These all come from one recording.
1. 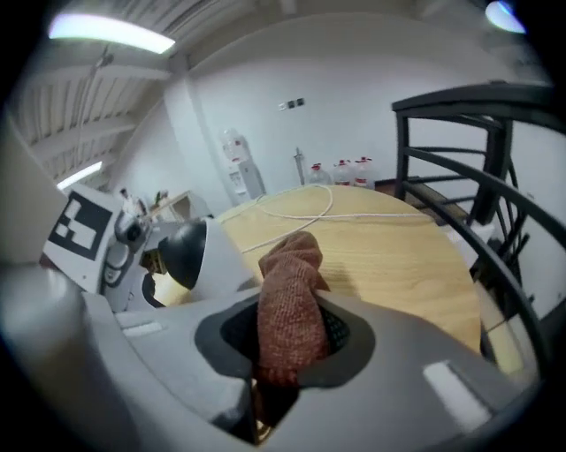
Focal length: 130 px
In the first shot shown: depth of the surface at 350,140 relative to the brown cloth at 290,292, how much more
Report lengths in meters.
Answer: About 1.38 meters.
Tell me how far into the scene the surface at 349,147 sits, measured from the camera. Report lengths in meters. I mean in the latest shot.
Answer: Roughly 1.50 meters from the viewpoint.
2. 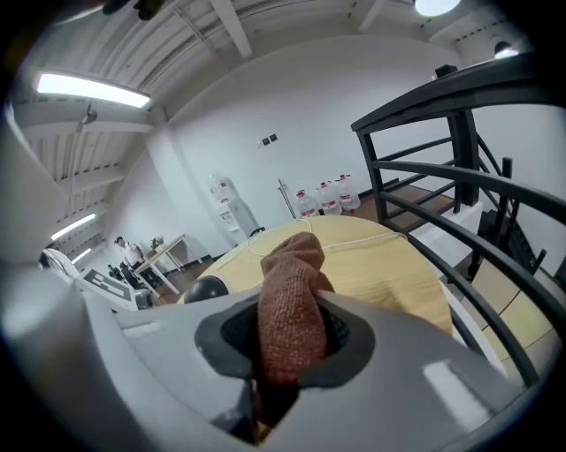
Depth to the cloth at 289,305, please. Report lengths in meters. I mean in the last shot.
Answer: Looks like 0.07 meters.
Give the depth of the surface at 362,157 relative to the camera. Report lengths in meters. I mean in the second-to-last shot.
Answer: 1.48 meters.
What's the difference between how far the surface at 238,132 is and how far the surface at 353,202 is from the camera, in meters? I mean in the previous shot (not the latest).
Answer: 1.31 meters more distance.
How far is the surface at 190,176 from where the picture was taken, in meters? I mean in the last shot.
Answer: Depth: 1.71 meters.
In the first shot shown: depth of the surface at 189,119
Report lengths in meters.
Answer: About 1.36 meters from the camera.
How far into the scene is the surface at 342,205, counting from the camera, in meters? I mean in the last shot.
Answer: The camera is 1.80 meters from the surface at 342,205.
